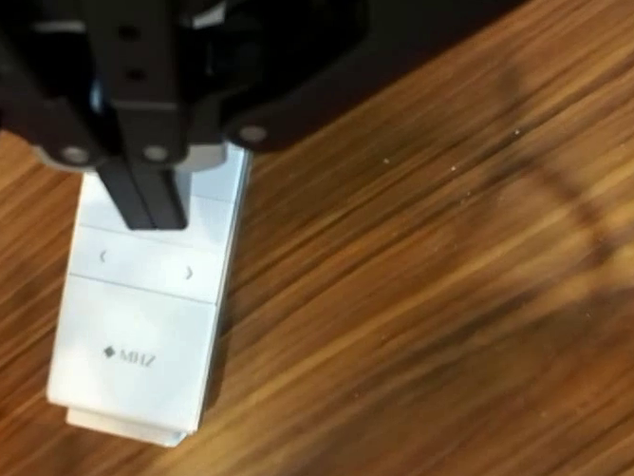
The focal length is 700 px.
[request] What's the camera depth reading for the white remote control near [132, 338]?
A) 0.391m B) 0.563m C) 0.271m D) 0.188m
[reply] D
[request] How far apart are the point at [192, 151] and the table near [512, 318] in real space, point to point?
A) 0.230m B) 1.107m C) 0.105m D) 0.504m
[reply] C
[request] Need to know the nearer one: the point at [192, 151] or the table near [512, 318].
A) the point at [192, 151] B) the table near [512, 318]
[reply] A
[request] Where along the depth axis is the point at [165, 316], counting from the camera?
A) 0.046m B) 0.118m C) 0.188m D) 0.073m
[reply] C
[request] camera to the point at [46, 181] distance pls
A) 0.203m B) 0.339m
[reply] A
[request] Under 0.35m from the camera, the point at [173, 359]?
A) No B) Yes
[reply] B
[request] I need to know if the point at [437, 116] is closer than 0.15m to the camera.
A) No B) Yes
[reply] A
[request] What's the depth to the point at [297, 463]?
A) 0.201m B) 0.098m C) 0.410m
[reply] A
